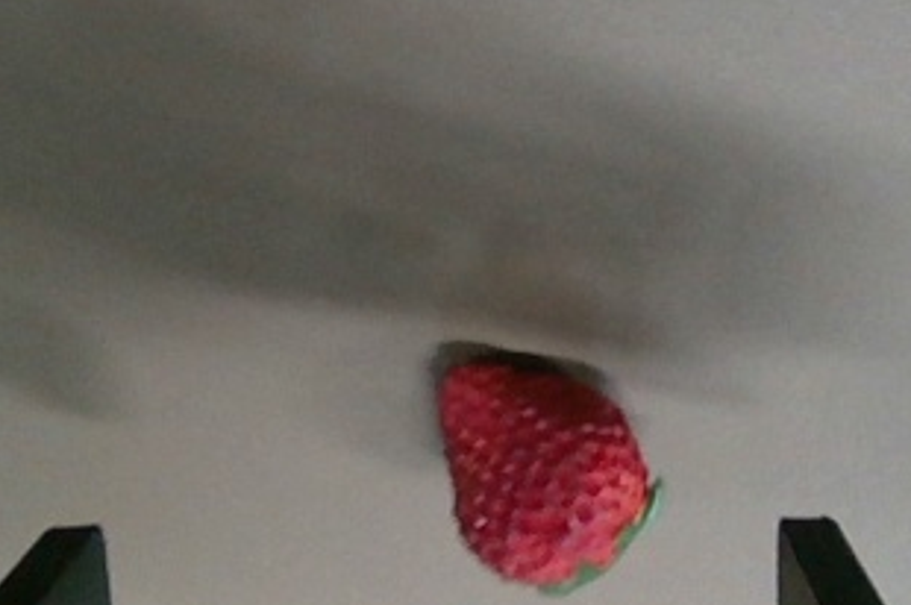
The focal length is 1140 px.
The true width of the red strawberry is 29 millimetres.
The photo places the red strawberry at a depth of 172 millimetres.
